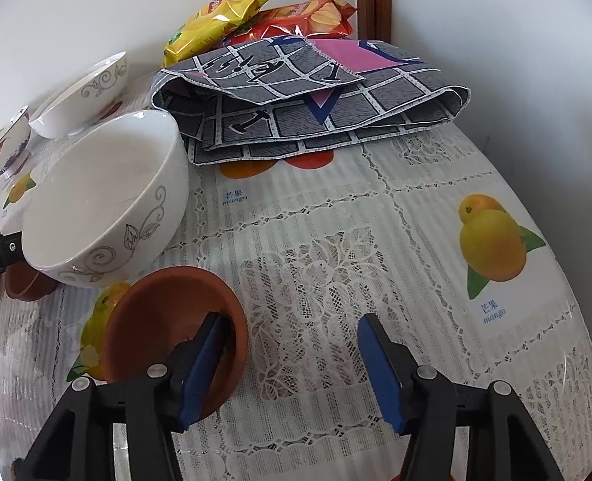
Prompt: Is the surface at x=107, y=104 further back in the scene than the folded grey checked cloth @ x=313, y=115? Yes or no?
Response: Yes.

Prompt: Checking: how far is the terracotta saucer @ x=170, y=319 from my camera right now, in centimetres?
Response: From where the picture was taken, the terracotta saucer @ x=170, y=319 is about 12.1 centimetres away.

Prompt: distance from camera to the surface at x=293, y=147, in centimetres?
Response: Relative to the camera, the surface at x=293, y=147 sits at a depth of 18.6 centimetres.

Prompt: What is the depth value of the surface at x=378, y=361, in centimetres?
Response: The z-distance from the camera to the surface at x=378, y=361 is 8.7 centimetres.

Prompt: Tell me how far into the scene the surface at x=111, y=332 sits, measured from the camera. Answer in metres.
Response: In camera coordinates, the surface at x=111, y=332 has a depth of 0.101 metres.

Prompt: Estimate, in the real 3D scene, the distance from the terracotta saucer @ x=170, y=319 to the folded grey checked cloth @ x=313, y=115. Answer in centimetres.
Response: The Euclidean distance from the terracotta saucer @ x=170, y=319 to the folded grey checked cloth @ x=313, y=115 measures 16.7 centimetres.

